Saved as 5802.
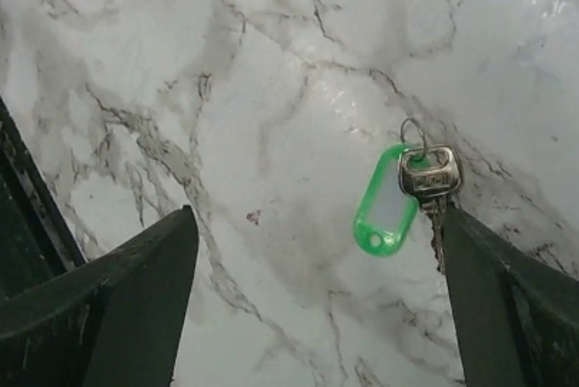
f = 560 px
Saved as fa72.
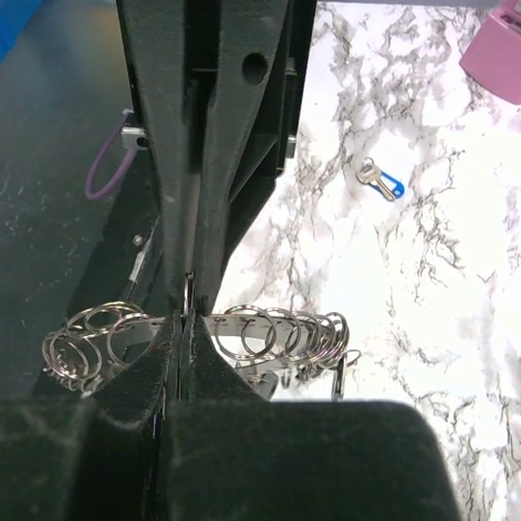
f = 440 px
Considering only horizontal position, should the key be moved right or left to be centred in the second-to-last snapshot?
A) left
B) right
A) left
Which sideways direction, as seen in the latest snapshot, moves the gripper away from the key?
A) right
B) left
B) left
